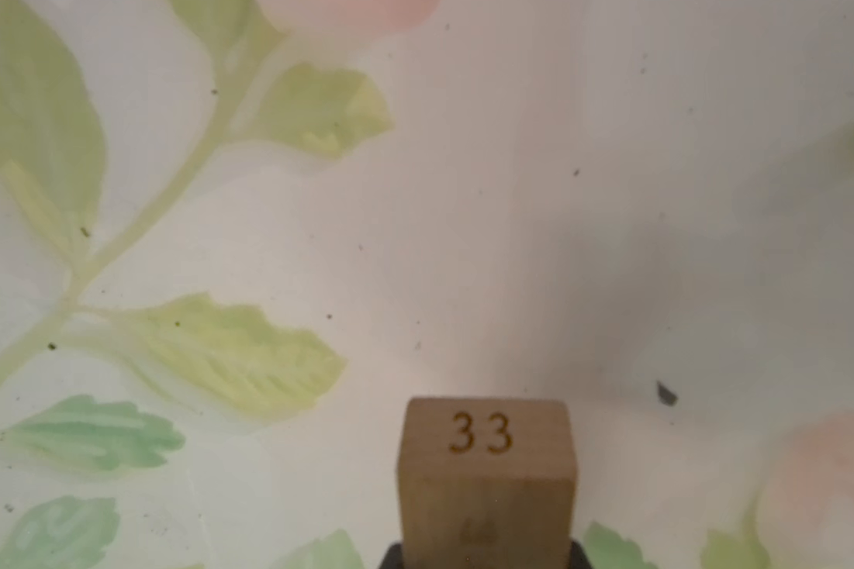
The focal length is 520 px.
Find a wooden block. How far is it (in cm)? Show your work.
Pixel: (488, 467)
Edge pixels: (403, 552), (568, 552)
Apparent span = 568 - 403 = 165 px
Real span ~ 2.8 cm
Depth = focal length * real span / apparent span = 520 * 2.8 / 165 = 8.8 cm
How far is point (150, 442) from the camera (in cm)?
13.9
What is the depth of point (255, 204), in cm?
11.5
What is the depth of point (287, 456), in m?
0.14
